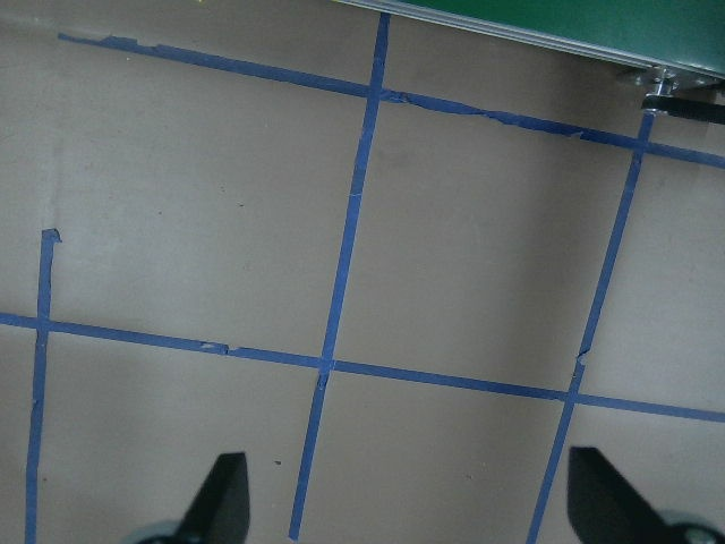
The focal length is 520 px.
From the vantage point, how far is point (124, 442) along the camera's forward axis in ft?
1.572

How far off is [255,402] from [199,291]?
0.375ft

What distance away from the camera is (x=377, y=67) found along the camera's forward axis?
42.8 cm

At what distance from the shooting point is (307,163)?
440 mm

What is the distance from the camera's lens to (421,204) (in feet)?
1.491

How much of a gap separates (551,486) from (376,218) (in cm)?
32.4

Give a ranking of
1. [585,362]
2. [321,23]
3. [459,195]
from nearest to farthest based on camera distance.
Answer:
[321,23], [459,195], [585,362]

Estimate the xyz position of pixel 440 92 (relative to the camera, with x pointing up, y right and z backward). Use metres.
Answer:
(0.149, 0.061, -0.436)

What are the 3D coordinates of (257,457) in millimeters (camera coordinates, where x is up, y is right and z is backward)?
(-175, -103, -492)

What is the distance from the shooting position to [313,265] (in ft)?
1.503

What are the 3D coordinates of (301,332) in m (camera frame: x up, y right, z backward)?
(-0.055, -0.059, -0.470)

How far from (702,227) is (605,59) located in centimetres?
19.3

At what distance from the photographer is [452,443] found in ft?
1.658

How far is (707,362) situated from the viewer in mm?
508

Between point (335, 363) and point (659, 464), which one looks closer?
point (335, 363)

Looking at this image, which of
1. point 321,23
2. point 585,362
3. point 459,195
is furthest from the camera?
point 585,362

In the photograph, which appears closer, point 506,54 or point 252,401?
point 506,54

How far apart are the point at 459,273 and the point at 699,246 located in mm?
226

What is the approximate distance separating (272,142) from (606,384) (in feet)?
1.261

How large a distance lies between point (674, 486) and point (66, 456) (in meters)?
0.596

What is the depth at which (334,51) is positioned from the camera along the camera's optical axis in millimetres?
423

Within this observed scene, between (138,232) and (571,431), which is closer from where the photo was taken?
(138,232)

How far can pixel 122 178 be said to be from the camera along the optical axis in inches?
16.96
